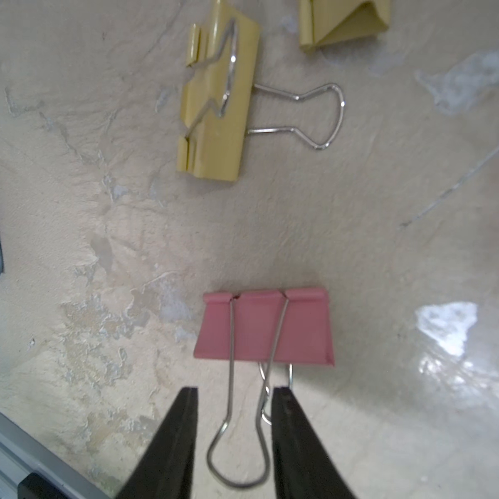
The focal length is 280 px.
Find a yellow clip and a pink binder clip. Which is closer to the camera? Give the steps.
Yellow clip: pixel (334, 21), depth ≈ 8.1 cm
Pink binder clip: pixel (270, 324), depth ≈ 10.4 cm
Compare the depths: 8.1 < 10.4
Closer: yellow clip
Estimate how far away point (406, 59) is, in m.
0.083
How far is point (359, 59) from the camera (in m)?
0.087
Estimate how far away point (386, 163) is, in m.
0.090
